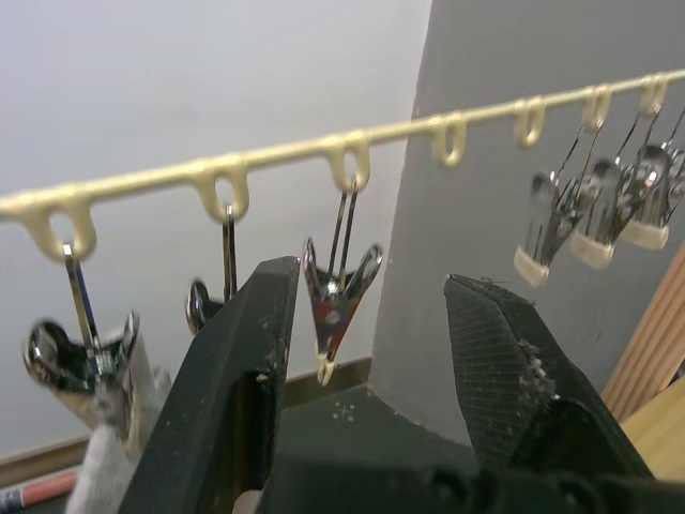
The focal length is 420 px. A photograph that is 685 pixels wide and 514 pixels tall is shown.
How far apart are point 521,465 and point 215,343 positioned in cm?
5.4

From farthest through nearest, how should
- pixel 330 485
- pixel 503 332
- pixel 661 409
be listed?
pixel 661 409 → pixel 503 332 → pixel 330 485

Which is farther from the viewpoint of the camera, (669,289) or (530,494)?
(669,289)

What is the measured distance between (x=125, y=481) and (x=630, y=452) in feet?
0.459

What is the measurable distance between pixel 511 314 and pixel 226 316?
2.08 inches

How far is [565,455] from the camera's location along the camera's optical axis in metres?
0.065

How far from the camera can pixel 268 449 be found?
0.225 feet

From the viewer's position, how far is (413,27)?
826mm

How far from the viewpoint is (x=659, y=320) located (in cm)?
41.3

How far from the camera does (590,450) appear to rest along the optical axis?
2.47 inches

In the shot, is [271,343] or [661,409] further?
[661,409]

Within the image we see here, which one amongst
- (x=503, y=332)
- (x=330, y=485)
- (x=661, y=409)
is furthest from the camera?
(x=661, y=409)

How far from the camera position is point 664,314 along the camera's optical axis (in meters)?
0.408

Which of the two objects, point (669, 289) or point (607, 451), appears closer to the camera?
point (607, 451)

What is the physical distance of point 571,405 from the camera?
0.064 meters

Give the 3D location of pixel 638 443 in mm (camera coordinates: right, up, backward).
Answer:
(232, -147, -327)

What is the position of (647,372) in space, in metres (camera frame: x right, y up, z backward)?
(0.318, -0.120, -0.436)

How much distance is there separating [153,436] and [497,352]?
0.193ft

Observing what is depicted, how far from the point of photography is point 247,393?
2.57 inches

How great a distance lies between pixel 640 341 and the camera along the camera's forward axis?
1.448 ft

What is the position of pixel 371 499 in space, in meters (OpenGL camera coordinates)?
(0.003, -0.029, -0.050)

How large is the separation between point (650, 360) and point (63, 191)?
52.3cm

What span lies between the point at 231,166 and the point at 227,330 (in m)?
0.078
